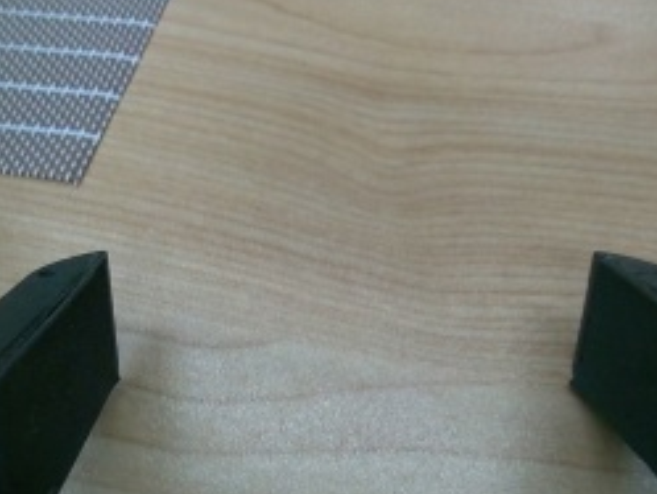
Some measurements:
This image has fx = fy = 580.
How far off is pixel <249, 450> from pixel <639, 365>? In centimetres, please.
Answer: 6.0
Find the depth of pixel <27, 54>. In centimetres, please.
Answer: 14.0
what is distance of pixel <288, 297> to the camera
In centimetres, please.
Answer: 11.0
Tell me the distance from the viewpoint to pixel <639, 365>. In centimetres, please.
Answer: 7.6
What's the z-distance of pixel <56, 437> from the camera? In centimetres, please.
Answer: 6.7
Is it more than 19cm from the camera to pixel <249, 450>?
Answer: nope
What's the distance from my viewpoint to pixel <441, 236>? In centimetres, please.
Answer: 11.7
